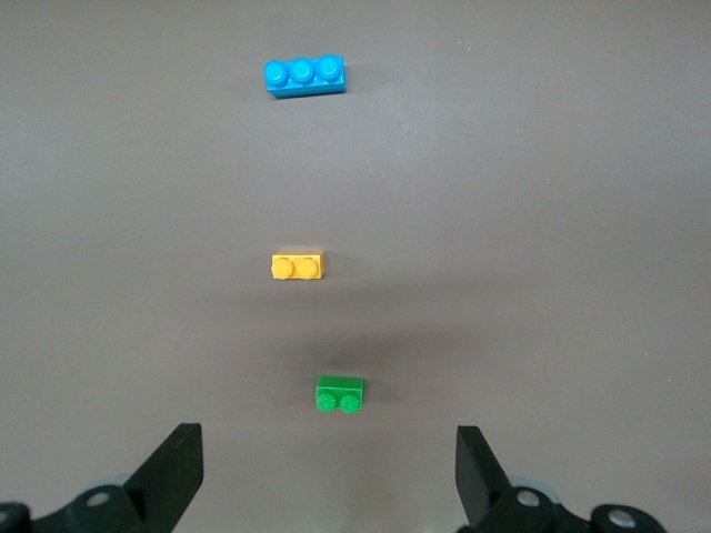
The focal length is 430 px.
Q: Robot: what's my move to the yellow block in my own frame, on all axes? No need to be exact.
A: 8 cm left, 4 cm up, 39 cm forward
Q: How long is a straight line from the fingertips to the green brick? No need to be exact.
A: around 43 cm
